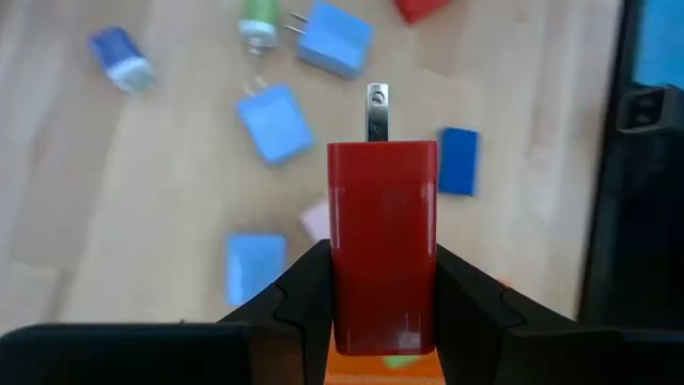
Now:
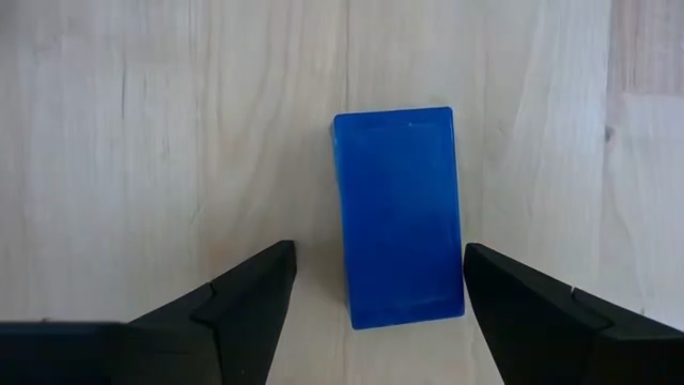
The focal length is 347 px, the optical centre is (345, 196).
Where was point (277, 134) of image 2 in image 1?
[424, 126]
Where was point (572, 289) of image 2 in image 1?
on the gripper
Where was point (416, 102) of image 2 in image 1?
[466, 126]
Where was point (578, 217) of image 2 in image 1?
[512, 177]
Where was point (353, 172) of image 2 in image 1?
[450, 140]
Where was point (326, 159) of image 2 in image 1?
[437, 137]
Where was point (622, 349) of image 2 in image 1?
on the gripper
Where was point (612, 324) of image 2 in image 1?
on the gripper
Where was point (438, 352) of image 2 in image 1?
[460, 210]
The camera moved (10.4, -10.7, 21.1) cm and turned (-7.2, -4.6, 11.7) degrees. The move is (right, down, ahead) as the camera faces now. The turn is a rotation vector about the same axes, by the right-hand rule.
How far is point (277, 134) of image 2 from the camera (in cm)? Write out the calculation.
Match in image 1: (424, 126)
Lens distortion: small
Without the rotation = (424, 126) rotated by (7.2, 4.6, -11.7) degrees = (436, 59)
Shift in x = 436 - 277 = 159 px
Pixels from centre = 436 - 345 = 91 px
Depth = (focal length * move right - pixels from centre * move ahead) / shift = (347 * 10.4 - 91 * 21.1) / 159 = (3608.8 - 1920.1) / 159 = 1688.7 / 159 = 10.6 cm
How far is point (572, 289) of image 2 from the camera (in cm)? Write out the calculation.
Match in image 1: it moves with the camera, so can't triangulate
Depth: about 7.3 cm
